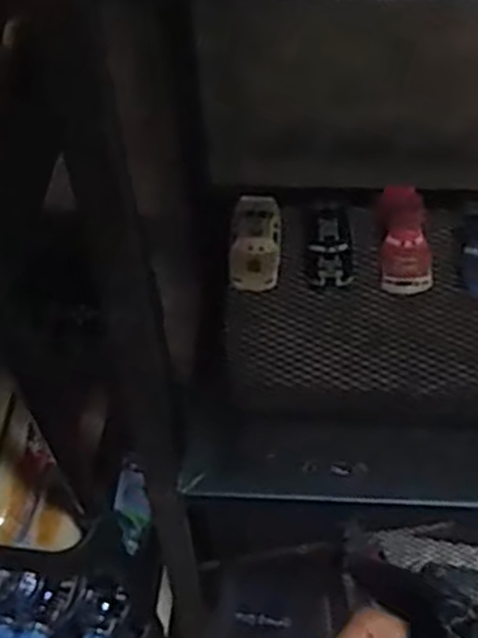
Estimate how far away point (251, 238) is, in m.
0.580
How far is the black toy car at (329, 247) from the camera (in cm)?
58.5
